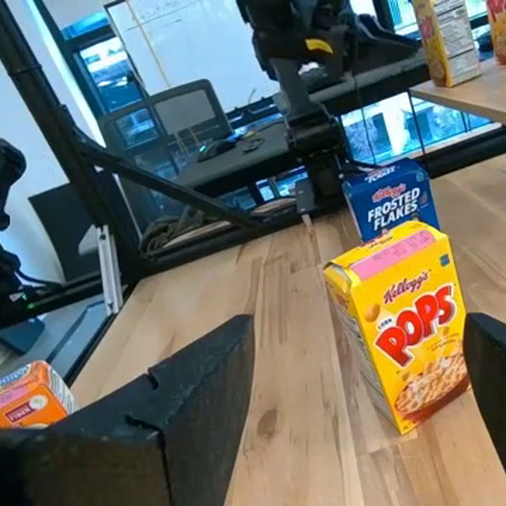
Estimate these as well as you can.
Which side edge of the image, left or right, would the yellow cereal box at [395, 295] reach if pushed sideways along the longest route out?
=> left
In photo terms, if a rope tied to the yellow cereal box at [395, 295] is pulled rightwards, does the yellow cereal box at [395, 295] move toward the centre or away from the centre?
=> away from the centre
